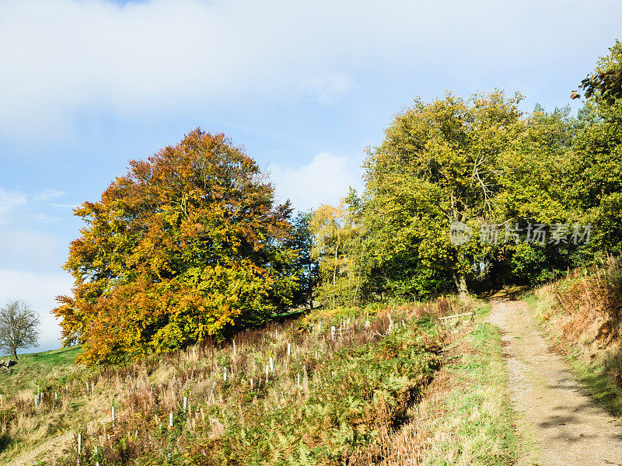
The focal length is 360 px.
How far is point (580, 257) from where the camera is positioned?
19203 millimetres

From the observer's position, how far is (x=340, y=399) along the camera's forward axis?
7.47 meters

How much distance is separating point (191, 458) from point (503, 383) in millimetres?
7476

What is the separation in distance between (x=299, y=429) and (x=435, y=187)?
1760 centimetres

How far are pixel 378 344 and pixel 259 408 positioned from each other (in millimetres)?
3927

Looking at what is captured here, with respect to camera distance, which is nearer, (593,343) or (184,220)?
(593,343)

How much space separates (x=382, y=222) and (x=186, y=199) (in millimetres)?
12800

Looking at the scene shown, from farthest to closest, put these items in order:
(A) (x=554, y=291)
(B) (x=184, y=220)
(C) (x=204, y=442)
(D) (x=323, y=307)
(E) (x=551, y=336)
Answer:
(D) (x=323, y=307) > (B) (x=184, y=220) > (A) (x=554, y=291) > (E) (x=551, y=336) > (C) (x=204, y=442)

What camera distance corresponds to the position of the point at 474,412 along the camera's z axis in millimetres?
6633

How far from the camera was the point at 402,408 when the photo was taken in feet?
24.0

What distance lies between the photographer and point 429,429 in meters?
6.59

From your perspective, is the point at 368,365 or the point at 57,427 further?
the point at 57,427

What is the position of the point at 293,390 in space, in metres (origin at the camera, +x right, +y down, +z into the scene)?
(-0.50, 4.47, 10.21)

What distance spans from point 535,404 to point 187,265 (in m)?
19.1

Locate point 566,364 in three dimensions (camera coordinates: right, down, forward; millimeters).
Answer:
(6676, 3444, 9391)

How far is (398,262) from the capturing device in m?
26.6

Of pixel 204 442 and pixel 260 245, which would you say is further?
pixel 260 245

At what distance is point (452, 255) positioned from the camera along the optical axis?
22672 millimetres

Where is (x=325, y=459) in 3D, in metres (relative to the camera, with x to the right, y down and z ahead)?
(0.24, 3.70, 5.87)

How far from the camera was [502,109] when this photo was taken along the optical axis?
25.9 meters

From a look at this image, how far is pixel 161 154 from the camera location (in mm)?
25906

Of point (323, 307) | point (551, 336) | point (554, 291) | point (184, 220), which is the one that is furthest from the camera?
point (323, 307)

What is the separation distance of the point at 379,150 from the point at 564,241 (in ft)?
46.5
